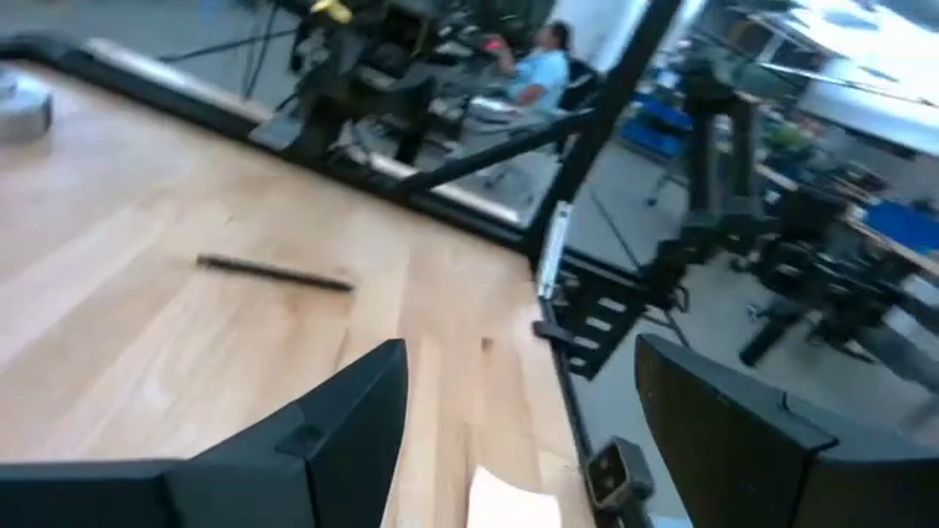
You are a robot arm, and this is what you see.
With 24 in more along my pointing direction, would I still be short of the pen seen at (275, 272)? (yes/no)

No

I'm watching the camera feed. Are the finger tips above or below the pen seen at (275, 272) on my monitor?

Below

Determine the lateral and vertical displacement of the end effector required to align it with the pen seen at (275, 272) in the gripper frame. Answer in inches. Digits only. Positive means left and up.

(8.1, -4.2)

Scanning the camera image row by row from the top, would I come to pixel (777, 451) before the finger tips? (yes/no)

No

